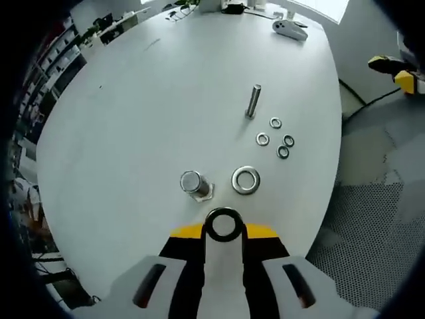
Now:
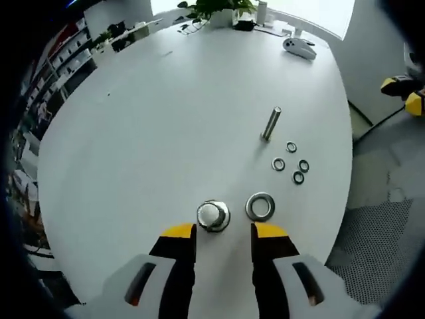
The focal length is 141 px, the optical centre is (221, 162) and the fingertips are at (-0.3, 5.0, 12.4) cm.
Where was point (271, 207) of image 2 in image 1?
[256, 181]
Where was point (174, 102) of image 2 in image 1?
[164, 87]
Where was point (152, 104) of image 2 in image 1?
[142, 92]
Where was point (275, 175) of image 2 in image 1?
[259, 150]
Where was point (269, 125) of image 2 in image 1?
[252, 102]
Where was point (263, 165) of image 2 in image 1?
[247, 141]
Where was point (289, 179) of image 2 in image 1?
[274, 154]
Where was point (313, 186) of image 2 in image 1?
[298, 160]
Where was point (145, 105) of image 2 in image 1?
[136, 93]
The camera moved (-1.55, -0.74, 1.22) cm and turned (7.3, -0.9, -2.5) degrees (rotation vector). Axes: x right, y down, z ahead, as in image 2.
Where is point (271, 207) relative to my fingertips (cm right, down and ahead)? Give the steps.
In image 1: (256, 181)
Lens distortion: too large to triangulate
Estimated depth ≈ 15.8 cm
Right of the camera ≈ 6.1 cm
Down from the camera ≈ 5.5 cm
From the fingertips = (right, down, depth) - fingertips = (6.1, 5.5, 15.8) - (-0.3, 5.0, 12.4) = (6.4, 0.5, 3.4) cm
Would the fingertips close on that exact spot? no
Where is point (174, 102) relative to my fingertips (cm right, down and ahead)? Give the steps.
In image 1: (164, 87)
Lens distortion: too large to triangulate
Estimated depth ≈ 23.3 cm
Right of the camera ≈ -8.6 cm
Down from the camera ≈ -11.2 cm
From the fingertips = (right, down, depth) - fingertips = (-8.6, -11.2, 23.3) - (-0.3, 5.0, 12.4) = (-8.3, -16.2, 10.9) cm
Would the fingertips close on that exact spot? no
